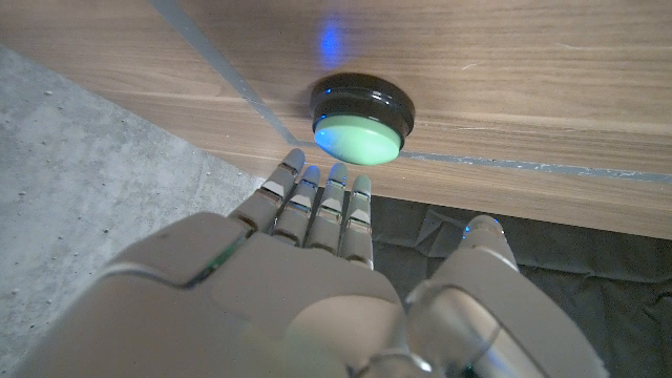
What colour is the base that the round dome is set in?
The base is black.
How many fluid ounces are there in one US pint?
There are 16 US fluid ounces in one US pint.
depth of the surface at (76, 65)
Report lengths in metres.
0.216 meters.
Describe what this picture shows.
A metallic robot hand reaches towards a green push button with a black base on a wood-grain surface, with a grey speckled surface and dark fabric nearby.
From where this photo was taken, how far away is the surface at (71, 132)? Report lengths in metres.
0.262 meters.
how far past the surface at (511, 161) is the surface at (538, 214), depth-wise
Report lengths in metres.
0.172 meters.
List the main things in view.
Robot hand, green button, wood-grain surface, grey tape, dark fabric, grey speckled surface.
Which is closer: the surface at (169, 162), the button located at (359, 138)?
The button located at (359, 138).
